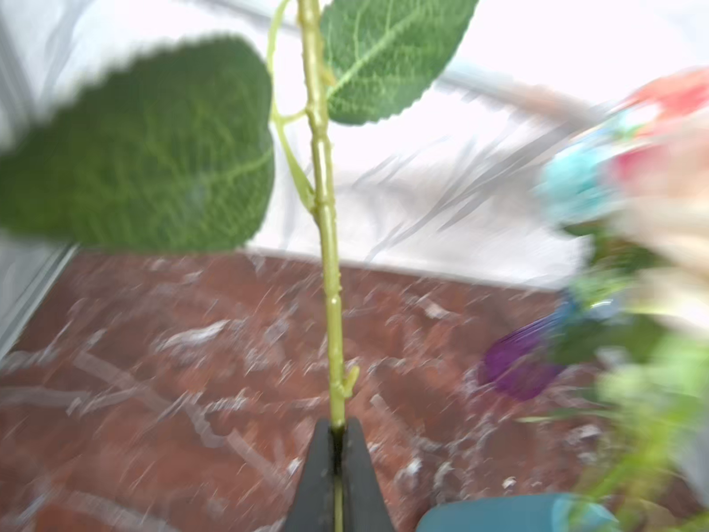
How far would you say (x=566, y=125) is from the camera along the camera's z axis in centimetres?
56.9

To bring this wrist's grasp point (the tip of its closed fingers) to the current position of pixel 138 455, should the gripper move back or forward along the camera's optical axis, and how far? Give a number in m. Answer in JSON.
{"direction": "forward", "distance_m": 0.250}

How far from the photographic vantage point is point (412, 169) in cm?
58.2

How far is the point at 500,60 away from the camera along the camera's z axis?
0.471 meters

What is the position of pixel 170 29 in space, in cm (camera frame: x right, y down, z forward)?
(-24.1, -28.9, 37.6)

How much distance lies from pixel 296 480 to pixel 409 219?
19.52 inches

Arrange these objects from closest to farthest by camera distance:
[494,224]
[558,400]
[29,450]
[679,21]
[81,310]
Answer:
[29,450] → [81,310] → [679,21] → [558,400] → [494,224]

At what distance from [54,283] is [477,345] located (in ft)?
2.477

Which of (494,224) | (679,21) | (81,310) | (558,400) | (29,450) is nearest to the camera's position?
(29,450)

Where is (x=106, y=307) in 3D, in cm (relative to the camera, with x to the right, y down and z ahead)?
(-38.3, 6.0, 43.9)

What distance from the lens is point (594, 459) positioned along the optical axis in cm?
54.9

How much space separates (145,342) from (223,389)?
0.443ft

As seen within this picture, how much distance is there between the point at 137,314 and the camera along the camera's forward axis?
44.7 cm

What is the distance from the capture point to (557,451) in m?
0.535

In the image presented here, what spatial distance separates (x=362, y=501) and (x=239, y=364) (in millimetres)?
438

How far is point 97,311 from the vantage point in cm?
43.0

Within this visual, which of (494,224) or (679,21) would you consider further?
(494,224)

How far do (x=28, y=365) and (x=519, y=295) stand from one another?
3.116 ft

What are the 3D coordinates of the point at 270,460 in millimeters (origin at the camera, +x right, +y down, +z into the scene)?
(-110, 238, 385)

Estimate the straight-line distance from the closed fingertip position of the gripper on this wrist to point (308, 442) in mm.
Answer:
371

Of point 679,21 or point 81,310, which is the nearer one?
point 81,310

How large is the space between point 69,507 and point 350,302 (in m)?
0.450

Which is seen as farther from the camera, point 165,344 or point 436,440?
point 436,440

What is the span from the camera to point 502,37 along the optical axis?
0.450 meters

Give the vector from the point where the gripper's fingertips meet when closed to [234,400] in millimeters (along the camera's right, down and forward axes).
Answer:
(-166, 128, 321)

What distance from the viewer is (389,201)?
626mm

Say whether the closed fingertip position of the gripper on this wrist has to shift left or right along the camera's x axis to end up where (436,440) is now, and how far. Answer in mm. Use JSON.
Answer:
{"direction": "right", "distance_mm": 133}
